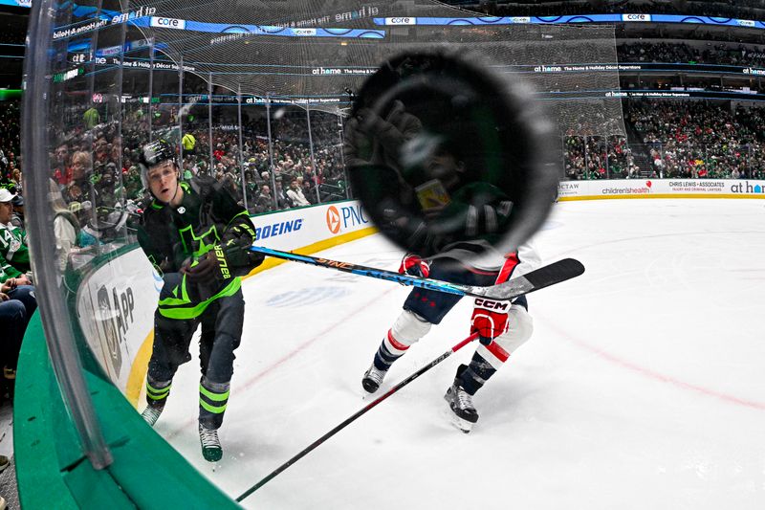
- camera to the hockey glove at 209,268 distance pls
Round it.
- 13 feet
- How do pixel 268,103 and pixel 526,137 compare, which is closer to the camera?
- Pixel 526,137
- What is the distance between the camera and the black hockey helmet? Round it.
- 12 feet
